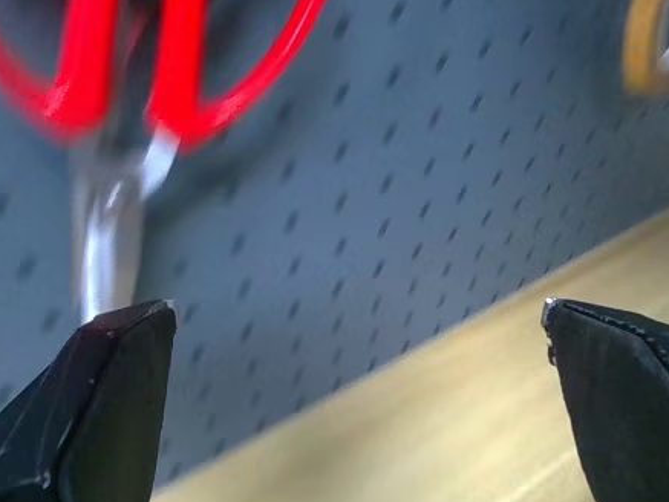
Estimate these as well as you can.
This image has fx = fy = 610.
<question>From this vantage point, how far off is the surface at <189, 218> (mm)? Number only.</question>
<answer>220</answer>
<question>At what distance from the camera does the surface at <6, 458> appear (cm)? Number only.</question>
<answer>6.1</answer>
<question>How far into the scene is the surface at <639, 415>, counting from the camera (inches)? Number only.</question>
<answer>3.1</answer>
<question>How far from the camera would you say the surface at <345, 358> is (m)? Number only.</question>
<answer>0.328</answer>
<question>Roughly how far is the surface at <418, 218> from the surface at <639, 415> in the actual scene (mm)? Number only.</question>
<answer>226</answer>
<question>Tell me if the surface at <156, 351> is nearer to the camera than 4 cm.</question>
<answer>No</answer>
